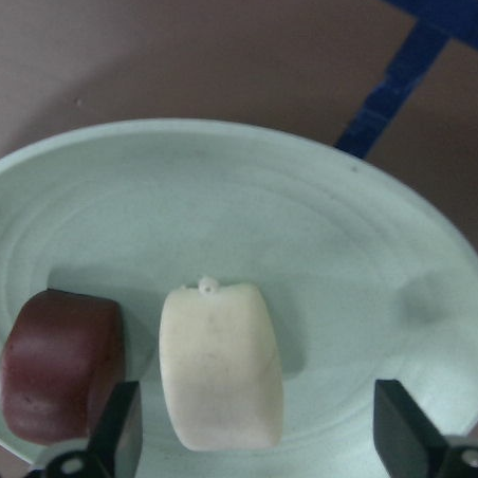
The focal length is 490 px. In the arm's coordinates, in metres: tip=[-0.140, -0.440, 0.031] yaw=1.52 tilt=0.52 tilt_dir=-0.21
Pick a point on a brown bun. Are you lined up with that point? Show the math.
Brown bun: pixel (57, 361)
Going straight down, the gripper lands at: (255, 401)
Gap right in the picture ~ -0.066 m
Gap up in the picture ~ 0.011 m
Picture right, in the arm's axes = (cos(yaw), sin(yaw)) = (cos(1.52), sin(1.52)) = (0.051, 0.999)
Picture up, in the arm's axes = (-sin(yaw), cos(yaw)) = (-0.999, 0.051)
Move = gap right * picture right + gap up * picture up = -0.066 * (0.051, 0.999) + 0.011 * (-0.999, 0.051) = (-0.014, -0.065) m
Target = tip + move = (-0.140, -0.440) + (-0.014, -0.065) = (-0.154, -0.505) m
Distance to move = sqrt((-0.014)**2 + (-0.065)**2) = 0.066 m
Lined up (within 0.02 m)? 0.066 >= 0.02, so no
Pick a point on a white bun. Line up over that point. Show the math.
White bun: pixel (221, 363)
Going straight down, the gripper lands at: (255, 401)
Gap right in the picture ~ -0.012 m
Gap up in the picture ~ 0.018 m
Picture right, in the arm's axes = (cos(yaw), sin(yaw)) = (cos(1.52), sin(1.52)) = (0.051, 0.999)
Picture up, in the arm's axes = (-sin(yaw), cos(yaw)) = (-0.999, 0.051)
Move = gap right * picture right + gap up * picture up = -0.012 * (0.051, 0.999) + 0.018 * (-0.999, 0.051) = (-0.019, -0.011) m
Target = tip + move = (-0.140, -0.440) + (-0.019, -0.011) = (-0.159, -0.451) m
Distance to move = sqrt((-0.019)**2 + (-0.011)**2) = 0.022 m
Already lined up (within 0.02 m)? 0.022 >= 0.02, so no
